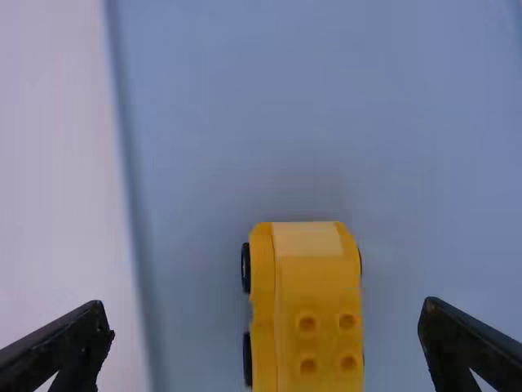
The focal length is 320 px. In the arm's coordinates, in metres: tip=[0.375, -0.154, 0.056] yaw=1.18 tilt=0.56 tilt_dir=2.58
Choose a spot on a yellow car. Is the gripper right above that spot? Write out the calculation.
Yellow car: pixel (315, 278)
Spot straight below the gripper: (253, 289)
Offset right in the picture ≈ 0.025 m
Offset up in the picture ≈ 0.006 m
Picture right, in the arm's axes = (cos(yaw), sin(yaw)) = (cos(1.18), sin(1.18)) = (0.381, 0.925)
Picture up, in the arm's axes = (-sin(yaw), cos(yaw)) = (-0.925, 0.381)
Move = offset right × picture right + offset up × picture up = 0.025 × (0.381, 0.925) + 0.006 × (-0.925, 0.381) = (0.004, 0.025) m
Target = tip + move = (0.375, -0.154) + (0.004, 0.025) = (0.379, -0.129) m
Length of the move = √(0.004² + 0.025²) = 0.025 m
Lined up (within 0.02 m)? 0.025 ≥ 0.02, so no
